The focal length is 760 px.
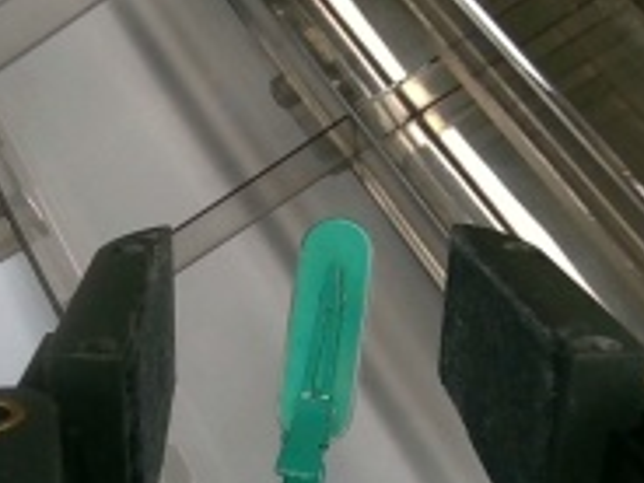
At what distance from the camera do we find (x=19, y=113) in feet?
0.840

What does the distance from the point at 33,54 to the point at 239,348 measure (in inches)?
5.23

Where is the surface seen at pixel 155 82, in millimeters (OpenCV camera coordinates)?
(-57, -54, 256)

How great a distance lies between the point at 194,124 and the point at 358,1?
6.8 centimetres

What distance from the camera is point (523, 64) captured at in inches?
9.61

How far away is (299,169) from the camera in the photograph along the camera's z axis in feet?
0.776

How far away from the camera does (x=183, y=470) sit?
212mm

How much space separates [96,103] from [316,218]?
0.289 feet

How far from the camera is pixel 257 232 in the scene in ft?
0.768

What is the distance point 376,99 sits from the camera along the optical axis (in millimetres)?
244

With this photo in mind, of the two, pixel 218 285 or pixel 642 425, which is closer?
pixel 642 425

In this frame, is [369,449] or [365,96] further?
[365,96]

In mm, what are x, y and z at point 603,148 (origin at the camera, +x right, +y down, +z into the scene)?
(82, -27, 233)

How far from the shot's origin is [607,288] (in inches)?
8.62

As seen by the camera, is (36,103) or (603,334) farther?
(36,103)

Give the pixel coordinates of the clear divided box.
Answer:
(36, 54)

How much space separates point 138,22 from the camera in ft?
0.869
